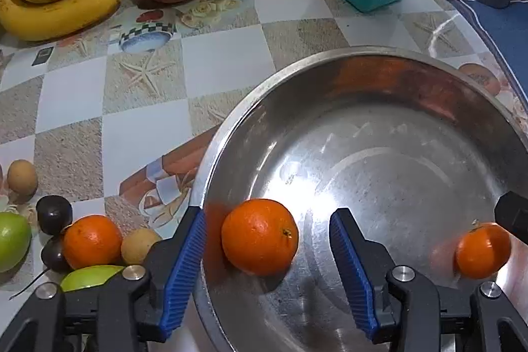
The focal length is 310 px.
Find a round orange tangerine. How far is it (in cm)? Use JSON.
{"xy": [260, 237], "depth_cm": 13.9}
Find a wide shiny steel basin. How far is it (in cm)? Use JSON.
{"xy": [360, 60], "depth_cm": 19.4}
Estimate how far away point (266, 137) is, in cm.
18.5
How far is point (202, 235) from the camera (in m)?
0.118
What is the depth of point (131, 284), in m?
0.072
